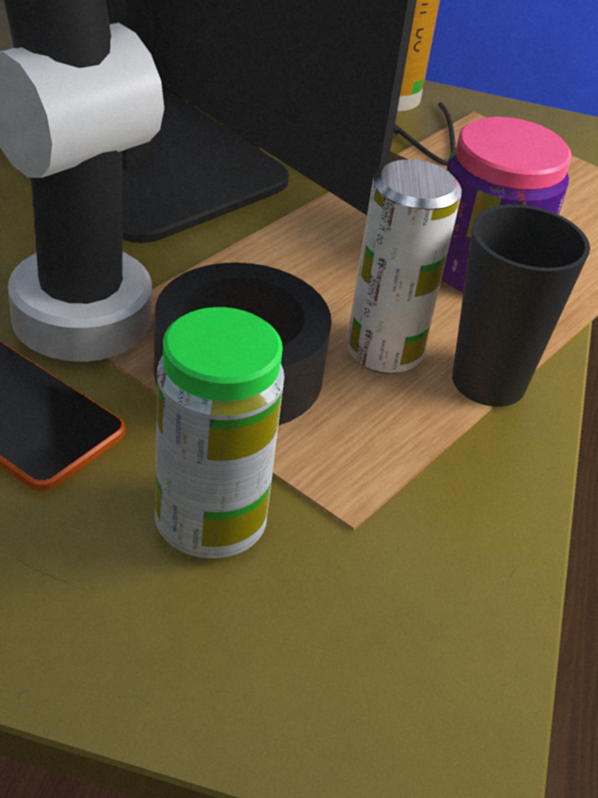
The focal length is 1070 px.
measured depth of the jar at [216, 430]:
20.2 inches
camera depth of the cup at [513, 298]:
24.9 inches
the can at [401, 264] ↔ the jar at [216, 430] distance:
7.7 inches
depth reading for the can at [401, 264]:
25.5 inches
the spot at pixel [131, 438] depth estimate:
25.4 inches
